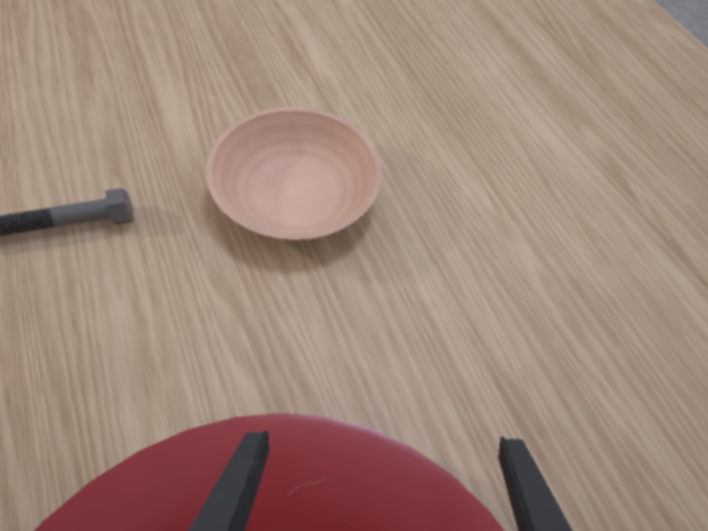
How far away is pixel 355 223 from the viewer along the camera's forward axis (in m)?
0.274

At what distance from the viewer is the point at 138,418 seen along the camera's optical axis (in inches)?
8.49

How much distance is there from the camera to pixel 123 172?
280 millimetres

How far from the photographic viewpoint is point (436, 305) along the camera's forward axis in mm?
252

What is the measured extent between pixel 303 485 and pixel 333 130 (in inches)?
6.97

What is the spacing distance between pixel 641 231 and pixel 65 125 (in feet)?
1.057

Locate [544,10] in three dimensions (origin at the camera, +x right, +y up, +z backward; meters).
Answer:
(0.144, 0.193, -0.391)

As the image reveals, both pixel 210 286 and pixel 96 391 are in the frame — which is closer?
pixel 96 391

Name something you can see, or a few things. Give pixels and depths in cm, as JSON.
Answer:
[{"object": "bowl", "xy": [293, 173], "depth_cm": 28.3}, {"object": "bolt", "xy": [55, 216], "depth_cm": 24.9}]

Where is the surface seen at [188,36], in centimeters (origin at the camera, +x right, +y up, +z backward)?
(-10.6, 14.7, -34.1)

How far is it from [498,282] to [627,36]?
25.2 centimetres

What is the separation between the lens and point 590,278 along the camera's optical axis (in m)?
0.267

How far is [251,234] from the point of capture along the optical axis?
0.266 metres

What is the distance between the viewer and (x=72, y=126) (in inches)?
11.55

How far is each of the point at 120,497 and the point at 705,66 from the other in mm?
444

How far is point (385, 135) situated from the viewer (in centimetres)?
30.9
